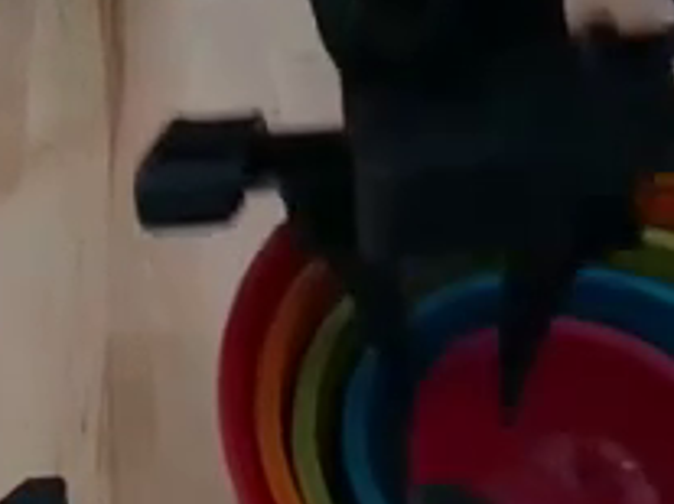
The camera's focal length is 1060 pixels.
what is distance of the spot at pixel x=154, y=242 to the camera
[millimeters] 508 mm
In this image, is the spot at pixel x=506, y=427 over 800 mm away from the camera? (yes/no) no
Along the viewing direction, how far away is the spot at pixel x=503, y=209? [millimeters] 248 mm
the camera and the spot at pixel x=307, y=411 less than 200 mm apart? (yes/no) no
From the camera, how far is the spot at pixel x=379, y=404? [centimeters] 35.2 cm
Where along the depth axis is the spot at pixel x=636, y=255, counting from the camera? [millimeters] 401 mm
